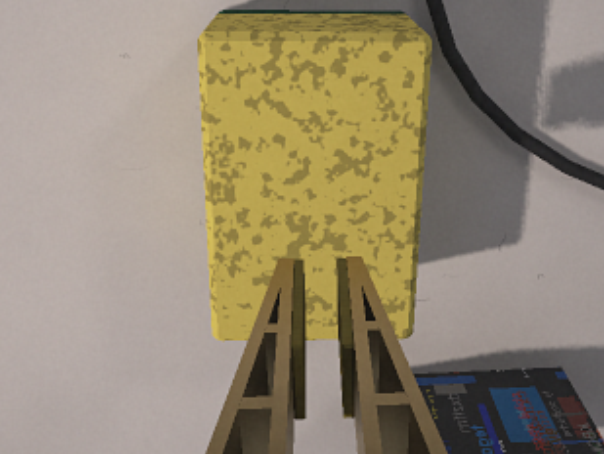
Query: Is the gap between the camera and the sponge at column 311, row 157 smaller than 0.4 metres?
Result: yep
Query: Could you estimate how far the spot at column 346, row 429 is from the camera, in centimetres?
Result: ~26.0 centimetres
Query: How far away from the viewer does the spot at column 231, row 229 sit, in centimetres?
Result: ~17.8 centimetres
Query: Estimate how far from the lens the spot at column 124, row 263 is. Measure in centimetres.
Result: ~22.8 centimetres
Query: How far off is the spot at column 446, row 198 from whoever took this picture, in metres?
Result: ~0.218 metres
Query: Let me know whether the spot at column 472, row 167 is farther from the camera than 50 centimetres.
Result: nope
